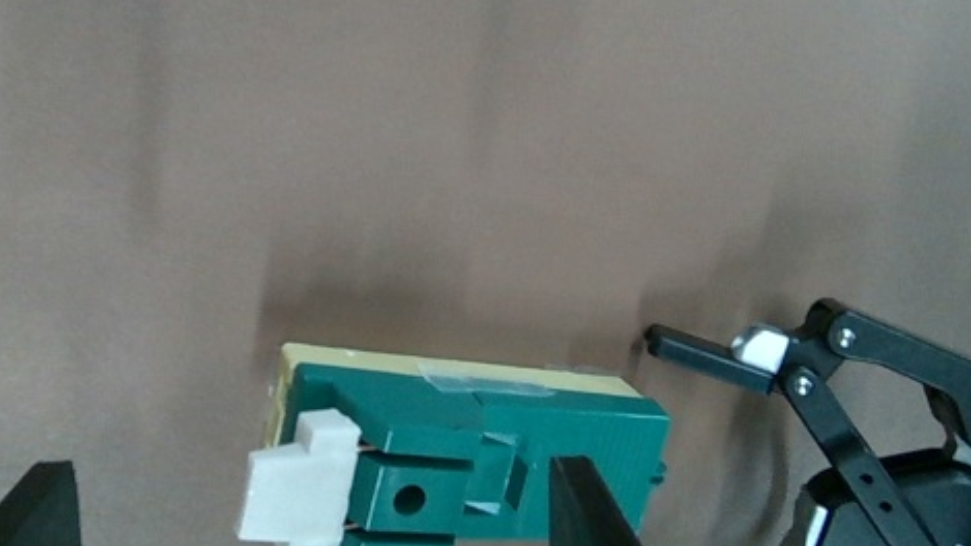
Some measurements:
what's the forward distance to the switch located at (x=466, y=476) from the fingertips along the gripper's pointing direction Roughly 1.8 inches.
Tell me the sideways distance I'd have to cover to line up with the switch located at (x=466, y=476). Right by 1.5 inches.
